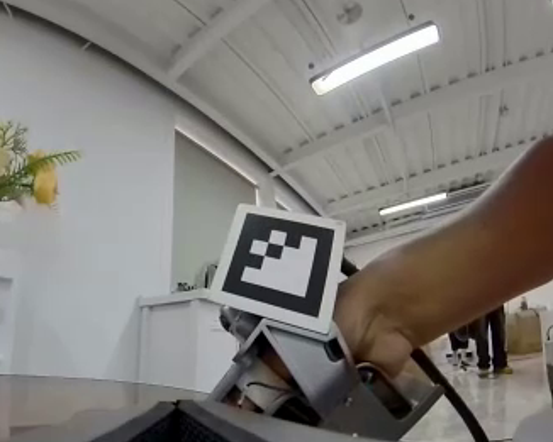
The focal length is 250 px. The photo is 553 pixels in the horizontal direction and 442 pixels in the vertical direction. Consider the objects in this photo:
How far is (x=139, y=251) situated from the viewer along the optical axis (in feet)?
4.804

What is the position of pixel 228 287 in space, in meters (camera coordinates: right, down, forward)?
(-0.024, 0.035, 0.132)

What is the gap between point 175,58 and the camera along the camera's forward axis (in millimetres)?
2080

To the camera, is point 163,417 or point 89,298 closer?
point 163,417

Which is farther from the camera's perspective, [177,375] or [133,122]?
[133,122]

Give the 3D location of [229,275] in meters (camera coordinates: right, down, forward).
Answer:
(-0.024, 0.029, 0.136)

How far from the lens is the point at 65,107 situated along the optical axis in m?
1.281

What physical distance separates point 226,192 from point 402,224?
13.256ft

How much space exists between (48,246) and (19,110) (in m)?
0.894

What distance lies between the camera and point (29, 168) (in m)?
0.192

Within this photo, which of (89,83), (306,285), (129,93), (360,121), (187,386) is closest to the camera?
(306,285)

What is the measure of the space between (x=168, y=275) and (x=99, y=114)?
4.248 ft

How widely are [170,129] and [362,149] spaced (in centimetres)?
271.9

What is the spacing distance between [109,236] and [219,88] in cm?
202.9

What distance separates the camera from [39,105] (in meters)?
1.116

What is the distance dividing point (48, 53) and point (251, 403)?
2.369 meters

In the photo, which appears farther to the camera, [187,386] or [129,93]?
[129,93]

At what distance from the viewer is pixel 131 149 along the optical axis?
1688 millimetres

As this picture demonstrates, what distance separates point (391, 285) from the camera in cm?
16.3

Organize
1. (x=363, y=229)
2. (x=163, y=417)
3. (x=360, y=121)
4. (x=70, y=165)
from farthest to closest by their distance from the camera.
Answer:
(x=363, y=229) → (x=360, y=121) → (x=70, y=165) → (x=163, y=417)

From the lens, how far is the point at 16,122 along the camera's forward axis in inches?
37.45

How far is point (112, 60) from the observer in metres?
1.820

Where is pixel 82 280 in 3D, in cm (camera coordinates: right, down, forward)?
(-99.7, 28.8, 104.8)
